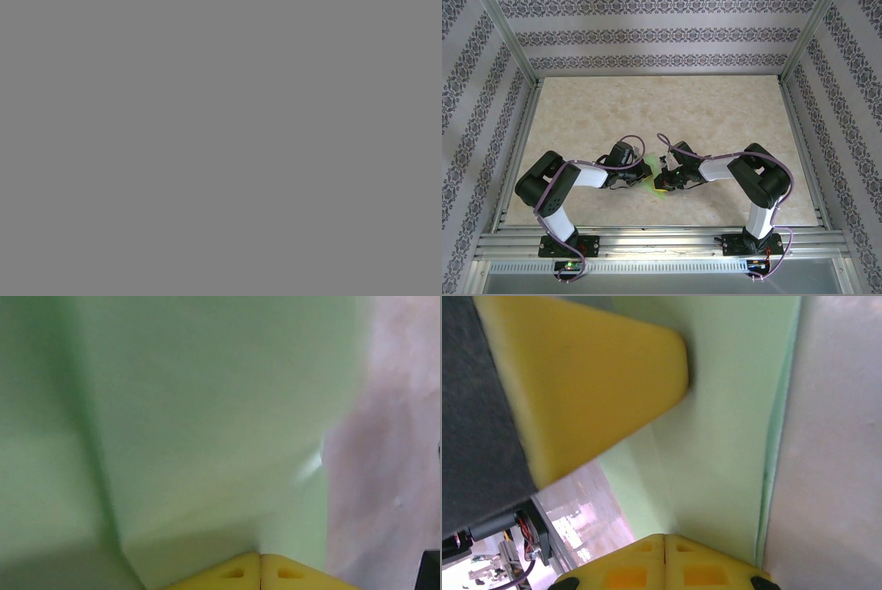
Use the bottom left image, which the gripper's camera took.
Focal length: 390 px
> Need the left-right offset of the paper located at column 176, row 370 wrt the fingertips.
Left by 0.014 m
